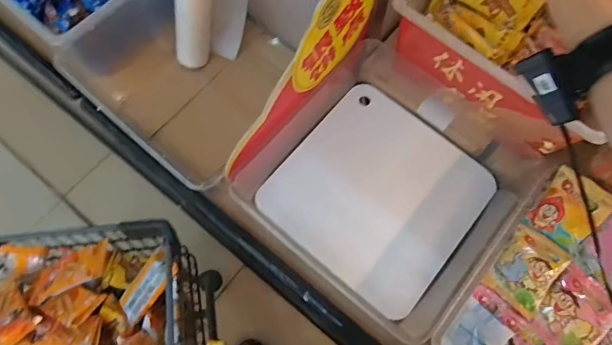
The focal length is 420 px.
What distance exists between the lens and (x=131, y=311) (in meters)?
0.687

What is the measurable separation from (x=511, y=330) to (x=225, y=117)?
569 mm

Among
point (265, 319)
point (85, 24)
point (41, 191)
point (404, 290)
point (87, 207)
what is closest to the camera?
point (404, 290)

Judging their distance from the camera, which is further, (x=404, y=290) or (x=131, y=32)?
(x=131, y=32)

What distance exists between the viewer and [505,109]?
539 millimetres

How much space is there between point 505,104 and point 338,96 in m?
0.249

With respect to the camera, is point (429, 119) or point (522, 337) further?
point (429, 119)

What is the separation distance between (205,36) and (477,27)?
1.391 ft

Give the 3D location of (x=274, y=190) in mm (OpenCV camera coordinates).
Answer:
(-44, 25, 596)

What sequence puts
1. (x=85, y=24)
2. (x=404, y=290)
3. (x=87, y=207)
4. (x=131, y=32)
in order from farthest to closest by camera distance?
(x=87, y=207) > (x=131, y=32) > (x=85, y=24) > (x=404, y=290)

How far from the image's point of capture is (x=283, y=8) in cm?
68.5

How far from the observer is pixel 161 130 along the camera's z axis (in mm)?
754

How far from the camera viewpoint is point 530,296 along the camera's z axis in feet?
1.639

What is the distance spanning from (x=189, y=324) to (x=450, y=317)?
1.508 feet

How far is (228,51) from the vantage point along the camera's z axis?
0.752 meters

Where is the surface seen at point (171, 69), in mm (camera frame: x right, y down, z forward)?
(-239, -183, 749)

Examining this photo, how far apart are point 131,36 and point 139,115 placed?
0.437 feet

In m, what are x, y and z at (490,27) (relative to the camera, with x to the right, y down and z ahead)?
(0.265, -0.208, 0.607)

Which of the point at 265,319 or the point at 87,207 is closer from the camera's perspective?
the point at 265,319

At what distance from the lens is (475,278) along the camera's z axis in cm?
50.2

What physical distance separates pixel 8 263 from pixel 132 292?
200 millimetres

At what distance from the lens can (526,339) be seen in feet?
1.573

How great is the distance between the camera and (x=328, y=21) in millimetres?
461
